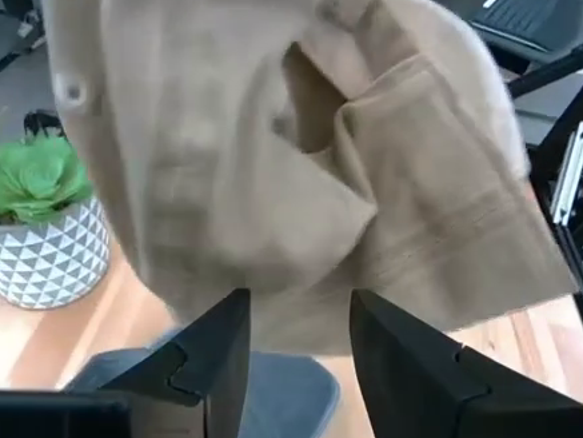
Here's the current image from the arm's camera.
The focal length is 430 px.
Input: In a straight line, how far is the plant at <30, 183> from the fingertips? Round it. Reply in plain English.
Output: Straight-line range from the fingertips to the plant at <30, 183>: 34 centimeters.
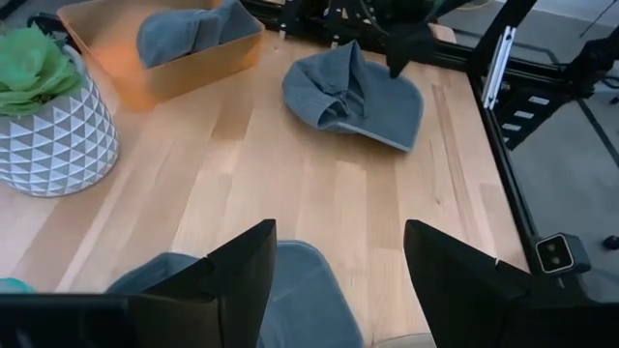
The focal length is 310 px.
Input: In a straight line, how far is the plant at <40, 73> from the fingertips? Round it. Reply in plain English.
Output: Straight-line range from the fingertips to the plant at <40, 73>: 33 centimeters.
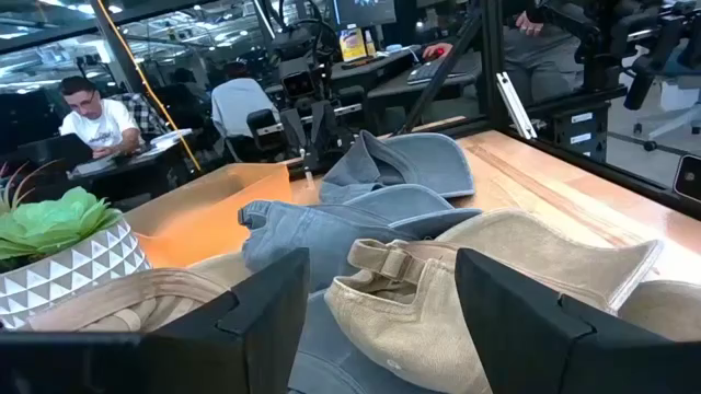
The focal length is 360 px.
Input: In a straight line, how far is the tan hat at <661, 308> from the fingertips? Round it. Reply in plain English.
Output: Straight-line range from the fingertips to the tan hat at <661, 308>: 29 centimeters.
